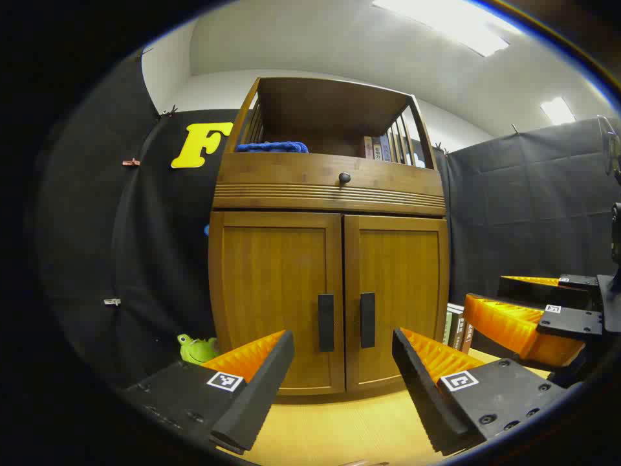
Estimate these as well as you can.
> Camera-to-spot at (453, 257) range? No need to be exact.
approx. 1.13m
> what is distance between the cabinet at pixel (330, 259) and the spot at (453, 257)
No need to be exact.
approx. 1.16m
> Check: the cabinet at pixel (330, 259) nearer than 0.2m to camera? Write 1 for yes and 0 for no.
0
